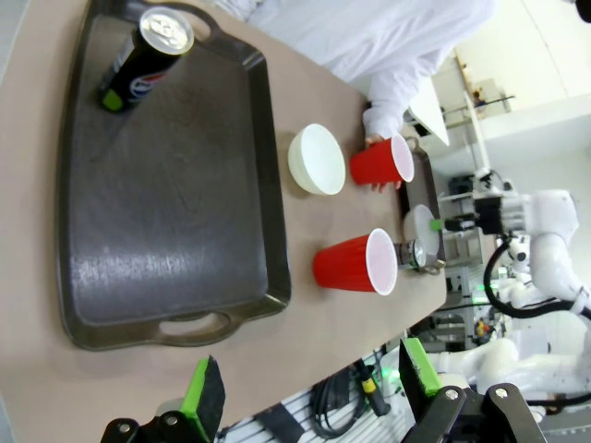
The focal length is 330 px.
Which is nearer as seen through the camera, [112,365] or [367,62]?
[112,365]

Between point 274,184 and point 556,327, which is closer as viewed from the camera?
point 274,184

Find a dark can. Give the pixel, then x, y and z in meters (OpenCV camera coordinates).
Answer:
(144,58), at (-0.121, -0.135, 0.228)

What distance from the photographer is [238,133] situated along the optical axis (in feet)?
1.42

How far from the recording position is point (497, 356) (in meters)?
0.75

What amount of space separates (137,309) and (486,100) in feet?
17.10

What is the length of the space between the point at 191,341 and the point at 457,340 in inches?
100.97

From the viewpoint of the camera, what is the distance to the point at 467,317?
2.09 metres

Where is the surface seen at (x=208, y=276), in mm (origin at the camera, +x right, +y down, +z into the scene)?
(-98, 56, 365)

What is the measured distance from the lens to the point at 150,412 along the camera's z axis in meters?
0.28

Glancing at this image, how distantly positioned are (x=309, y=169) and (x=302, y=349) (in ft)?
0.86

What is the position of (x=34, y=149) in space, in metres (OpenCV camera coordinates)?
(-0.234, -0.070, 0.231)

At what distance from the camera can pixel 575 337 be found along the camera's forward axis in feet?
10.15

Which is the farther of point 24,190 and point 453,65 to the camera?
point 453,65

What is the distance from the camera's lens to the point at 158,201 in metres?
0.33

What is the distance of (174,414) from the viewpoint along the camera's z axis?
95mm

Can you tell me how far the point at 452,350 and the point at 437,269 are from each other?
1686mm

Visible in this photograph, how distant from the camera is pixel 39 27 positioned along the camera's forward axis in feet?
0.74
